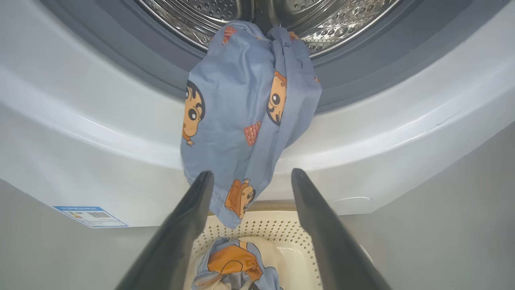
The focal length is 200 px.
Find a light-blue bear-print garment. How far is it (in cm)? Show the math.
Location: (254, 91)
Edge pixels: (188, 80), (285, 147)
Size in pixels = sqrt((285 - 188)^2 + (147 - 80)^2) = 118 px
Actual size ≈ 9.6 cm
Depth = focal length * actual size / size in pixels = 200 * 9.6 / 118 = 16.3 cm
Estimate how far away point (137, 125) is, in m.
0.177
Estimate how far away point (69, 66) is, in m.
0.129
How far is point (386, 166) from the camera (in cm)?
25.7
